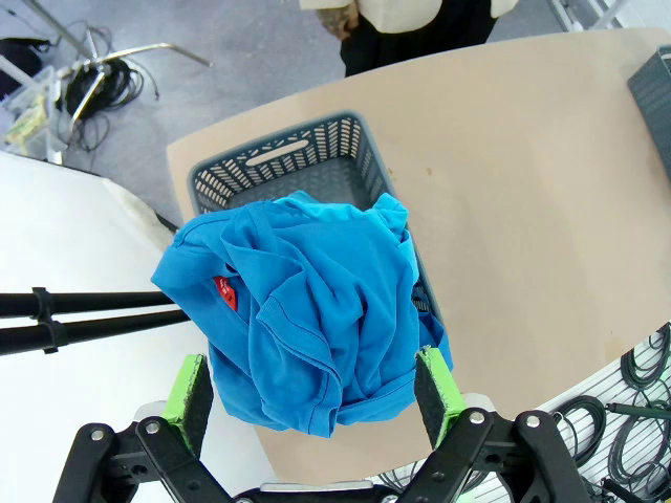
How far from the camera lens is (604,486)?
0.578 metres

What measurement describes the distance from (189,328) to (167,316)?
54.8cm

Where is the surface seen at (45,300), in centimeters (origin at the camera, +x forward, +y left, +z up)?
(31.9, 29.5, -4.4)

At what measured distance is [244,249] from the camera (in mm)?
282

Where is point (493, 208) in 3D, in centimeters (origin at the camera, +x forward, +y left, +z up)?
(52.9, -24.6, 7.5)

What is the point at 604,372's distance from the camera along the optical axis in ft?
2.101

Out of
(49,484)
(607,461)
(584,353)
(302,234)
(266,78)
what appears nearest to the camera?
(302,234)

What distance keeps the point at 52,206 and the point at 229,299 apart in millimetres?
993

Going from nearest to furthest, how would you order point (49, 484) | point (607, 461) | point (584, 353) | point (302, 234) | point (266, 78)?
point (302, 234) < point (49, 484) < point (584, 353) < point (607, 461) < point (266, 78)

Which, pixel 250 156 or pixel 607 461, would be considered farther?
pixel 607 461

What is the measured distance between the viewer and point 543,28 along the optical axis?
4.663ft

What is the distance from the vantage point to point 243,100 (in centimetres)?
146.8

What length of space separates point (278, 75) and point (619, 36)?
127.5 cm

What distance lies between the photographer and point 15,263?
1.989 ft

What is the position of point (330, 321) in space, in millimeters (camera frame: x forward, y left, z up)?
(297, -2, -49)

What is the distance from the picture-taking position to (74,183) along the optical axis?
1.191m

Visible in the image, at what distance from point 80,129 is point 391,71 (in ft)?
5.519

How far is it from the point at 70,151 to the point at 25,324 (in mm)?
1392

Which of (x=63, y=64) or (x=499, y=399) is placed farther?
(x=63, y=64)

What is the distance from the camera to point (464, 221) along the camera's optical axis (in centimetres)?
53.0

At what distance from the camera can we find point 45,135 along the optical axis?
1.391 m

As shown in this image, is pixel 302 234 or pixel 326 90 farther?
pixel 326 90

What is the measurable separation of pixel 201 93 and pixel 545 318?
1.543m
